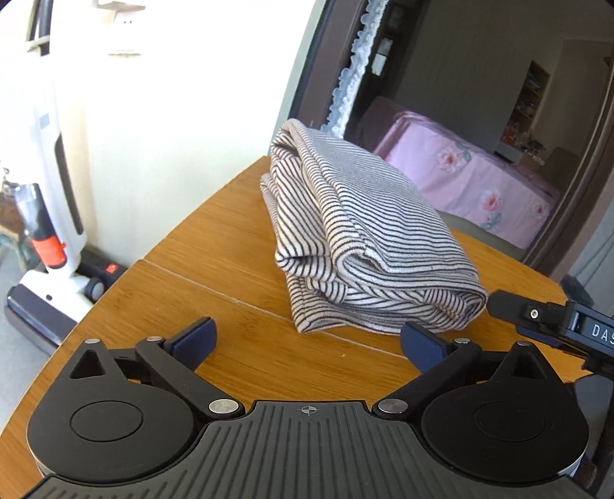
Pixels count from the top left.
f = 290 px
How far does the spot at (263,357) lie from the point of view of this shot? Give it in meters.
Depth: 0.161 m.

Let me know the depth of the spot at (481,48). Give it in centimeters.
It's 217.2 cm away.

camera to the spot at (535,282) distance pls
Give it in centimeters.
Approximately 36.3 cm.

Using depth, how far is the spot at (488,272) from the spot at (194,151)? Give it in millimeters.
Looks like 539 mm.

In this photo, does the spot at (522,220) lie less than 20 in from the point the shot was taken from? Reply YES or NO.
NO.

